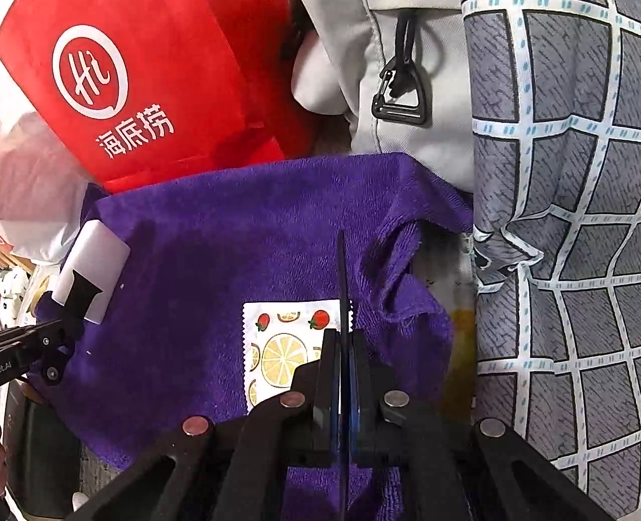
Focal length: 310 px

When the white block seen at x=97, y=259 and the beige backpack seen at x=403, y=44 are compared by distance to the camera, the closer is the beige backpack.
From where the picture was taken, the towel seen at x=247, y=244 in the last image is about 207 millimeters away.
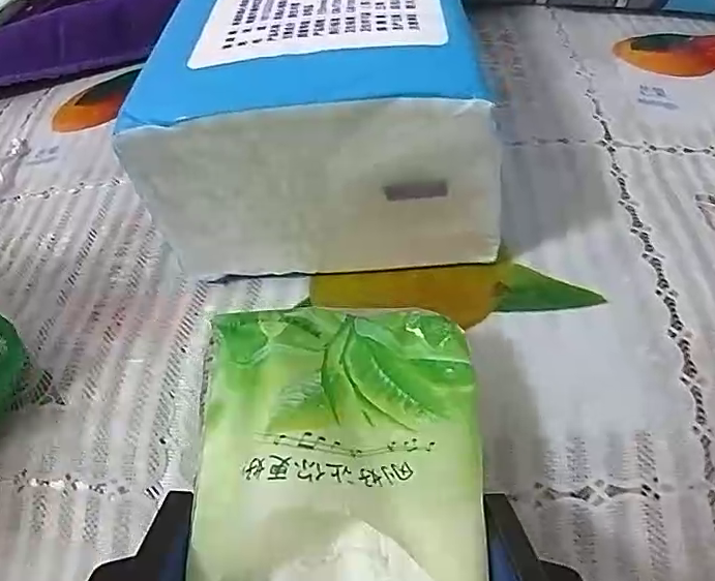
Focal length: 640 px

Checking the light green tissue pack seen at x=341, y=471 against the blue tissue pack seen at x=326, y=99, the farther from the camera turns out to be the blue tissue pack.
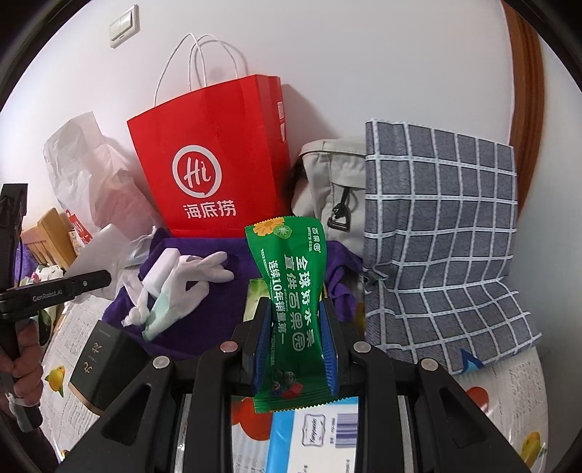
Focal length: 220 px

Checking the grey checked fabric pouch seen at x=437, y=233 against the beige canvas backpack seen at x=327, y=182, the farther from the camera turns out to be the beige canvas backpack.
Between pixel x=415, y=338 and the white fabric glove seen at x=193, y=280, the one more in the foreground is pixel x=415, y=338.
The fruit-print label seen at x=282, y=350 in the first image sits 156 millimeters from the camera.
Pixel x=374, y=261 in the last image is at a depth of 252 millimeters.
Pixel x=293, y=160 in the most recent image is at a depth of 372 millimeters.
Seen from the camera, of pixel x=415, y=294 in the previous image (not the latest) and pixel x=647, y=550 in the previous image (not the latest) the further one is pixel x=415, y=294 in the previous image (not the latest).
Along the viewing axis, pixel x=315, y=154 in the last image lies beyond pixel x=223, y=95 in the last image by 58 millimeters.
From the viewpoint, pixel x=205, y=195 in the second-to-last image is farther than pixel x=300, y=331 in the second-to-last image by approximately 29 millimeters.
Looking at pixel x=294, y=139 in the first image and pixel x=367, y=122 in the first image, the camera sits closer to pixel x=367, y=122 in the first image.
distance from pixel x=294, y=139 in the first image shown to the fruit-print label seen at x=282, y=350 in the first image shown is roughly 147 millimeters
